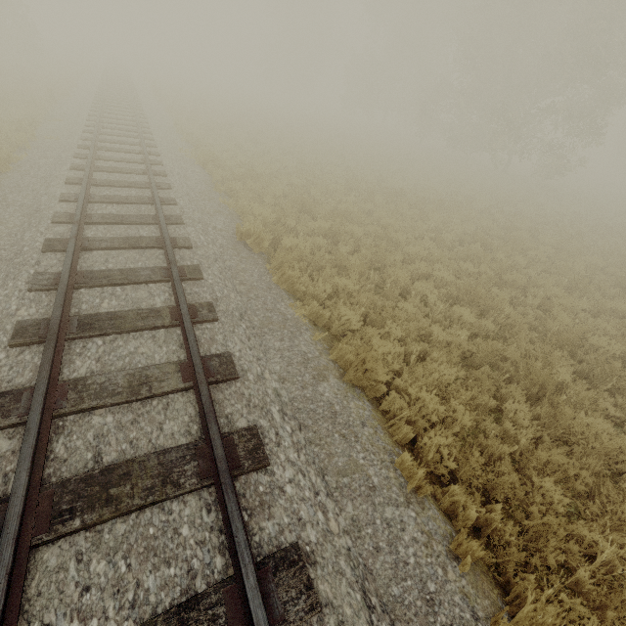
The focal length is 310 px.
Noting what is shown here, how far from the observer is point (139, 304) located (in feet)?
16.1

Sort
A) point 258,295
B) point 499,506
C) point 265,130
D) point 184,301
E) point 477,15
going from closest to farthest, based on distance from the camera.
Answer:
point 499,506
point 184,301
point 258,295
point 265,130
point 477,15

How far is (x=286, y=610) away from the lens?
2.38 meters

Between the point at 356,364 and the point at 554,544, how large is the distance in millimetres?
2931

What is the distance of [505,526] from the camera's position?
3615mm

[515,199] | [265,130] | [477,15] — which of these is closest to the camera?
[515,199]

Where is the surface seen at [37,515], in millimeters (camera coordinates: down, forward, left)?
(1649, 2543, 2237)

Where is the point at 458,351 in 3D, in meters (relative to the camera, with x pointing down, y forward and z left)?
(0.69, 5.62, -2.61)

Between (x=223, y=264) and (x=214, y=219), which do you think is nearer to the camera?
(x=223, y=264)

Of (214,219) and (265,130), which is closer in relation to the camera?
(214,219)

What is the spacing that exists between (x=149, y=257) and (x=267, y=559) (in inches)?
212

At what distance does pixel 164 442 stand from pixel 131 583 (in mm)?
1150

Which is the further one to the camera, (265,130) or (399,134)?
(399,134)

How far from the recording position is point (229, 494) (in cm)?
279

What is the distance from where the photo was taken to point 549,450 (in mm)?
4875

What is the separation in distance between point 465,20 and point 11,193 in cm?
3455

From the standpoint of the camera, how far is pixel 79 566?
2400mm

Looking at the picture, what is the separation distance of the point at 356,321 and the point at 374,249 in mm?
3096

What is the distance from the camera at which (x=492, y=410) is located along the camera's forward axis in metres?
5.49
